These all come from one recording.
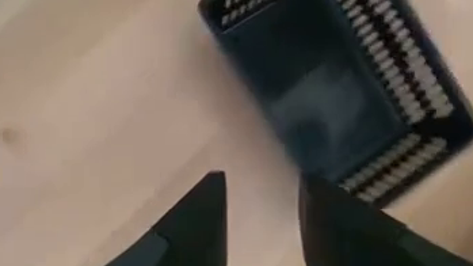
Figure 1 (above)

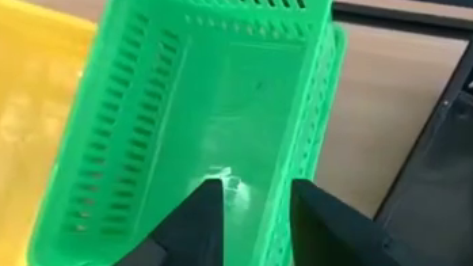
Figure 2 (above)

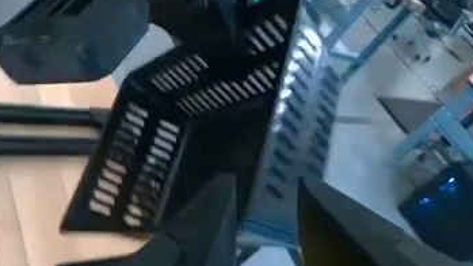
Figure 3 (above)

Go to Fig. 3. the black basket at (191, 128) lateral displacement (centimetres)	2.8 left
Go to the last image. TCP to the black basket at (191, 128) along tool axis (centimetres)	18.6
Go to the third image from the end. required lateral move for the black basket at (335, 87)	right
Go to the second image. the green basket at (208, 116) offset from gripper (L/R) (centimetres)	1.6 left
